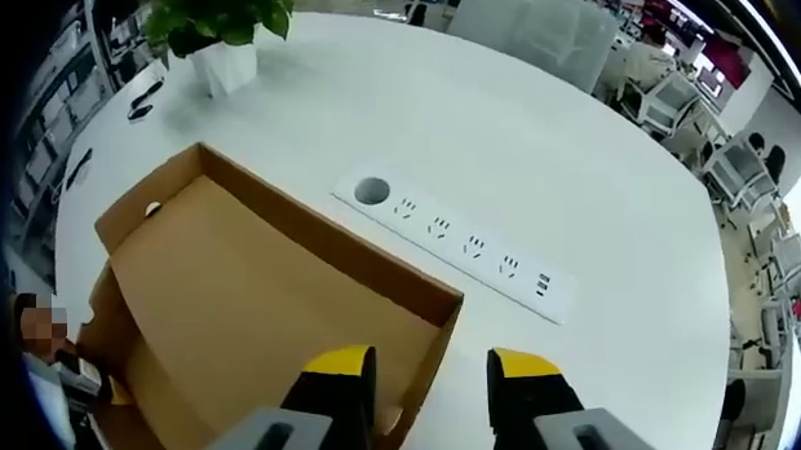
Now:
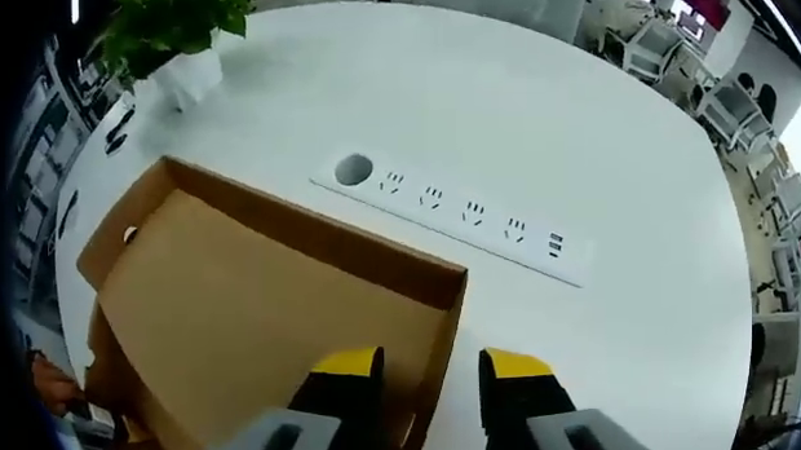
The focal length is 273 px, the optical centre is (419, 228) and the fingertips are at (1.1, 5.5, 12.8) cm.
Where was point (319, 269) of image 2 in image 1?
[329, 273]
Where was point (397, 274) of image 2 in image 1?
[399, 289]
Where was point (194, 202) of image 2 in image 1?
[218, 191]
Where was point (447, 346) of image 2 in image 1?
[436, 360]
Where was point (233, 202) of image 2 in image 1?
[257, 198]
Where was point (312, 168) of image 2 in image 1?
[333, 182]
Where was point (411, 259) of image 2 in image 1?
[414, 277]
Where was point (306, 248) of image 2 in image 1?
[320, 252]
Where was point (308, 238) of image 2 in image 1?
[322, 243]
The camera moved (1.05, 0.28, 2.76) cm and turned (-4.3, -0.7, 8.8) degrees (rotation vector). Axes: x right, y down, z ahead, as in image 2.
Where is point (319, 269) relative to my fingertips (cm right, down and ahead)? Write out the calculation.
Same point in image 1: (329, 273)
Lens distortion: too large to triangulate
Depth by eye ~ 15.9 cm
Right of the camera ~ -6.1 cm
Down from the camera ~ 2.6 cm
From the fingertips = (right, down, depth) - fingertips = (-6.1, 2.6, 15.9) - (1.1, 5.5, 12.8) = (-7.2, -2.9, 3.1) cm
Is that point where the fingertips would close? no
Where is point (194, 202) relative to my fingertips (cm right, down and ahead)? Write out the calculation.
Same point in image 1: (218, 191)
Lens distortion: too large to triangulate
Depth by eye ~ 17.9 cm
Right of the camera ~ -19.9 cm
Down from the camera ~ -2.3 cm
From the fingertips = (right, down, depth) - fingertips = (-19.9, -2.3, 17.9) - (1.1, 5.5, 12.8) = (-21.0, -7.8, 5.1) cm
Is that point where the fingertips would close? no
